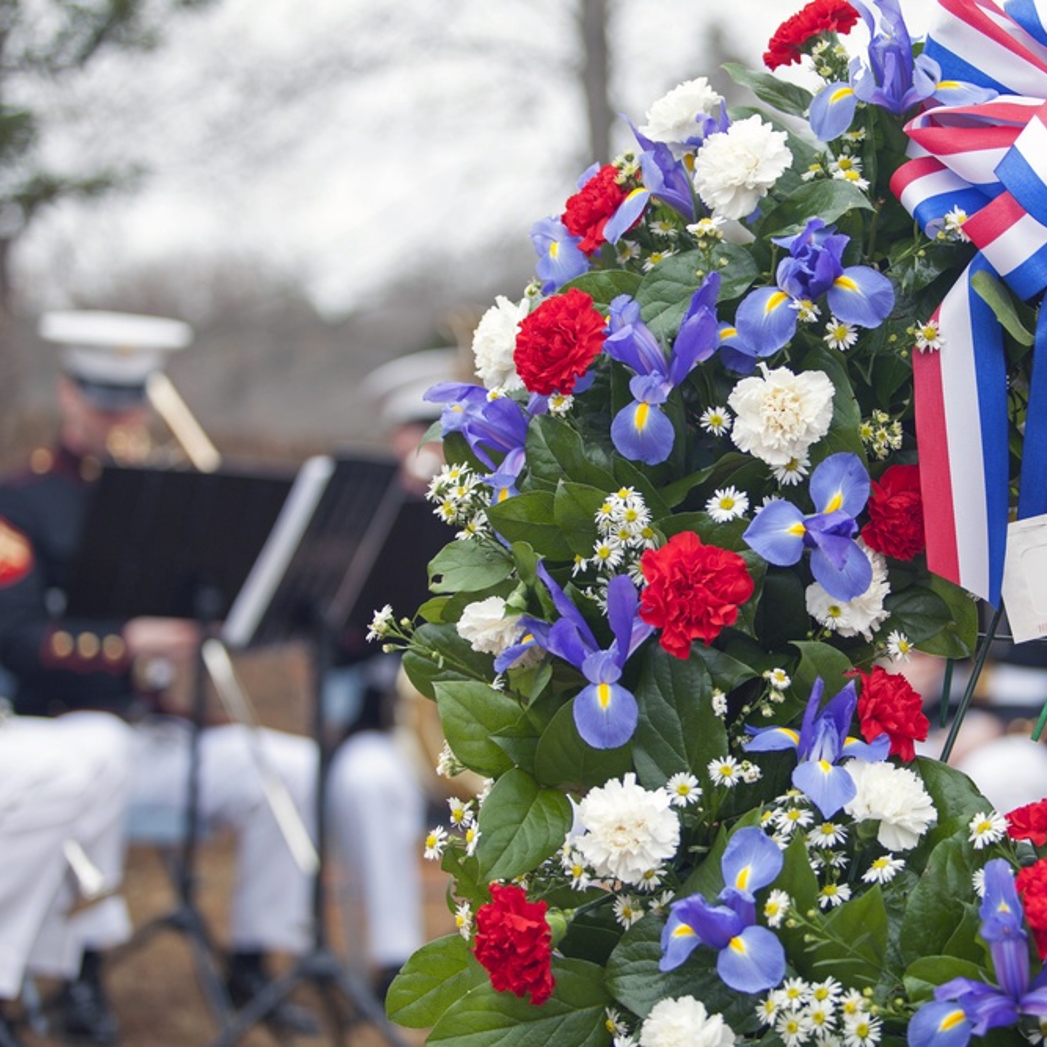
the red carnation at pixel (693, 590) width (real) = 0.07 m
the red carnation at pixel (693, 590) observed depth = 1.39 m
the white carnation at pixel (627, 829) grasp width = 0.06 m
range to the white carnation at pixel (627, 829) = 1.38 m
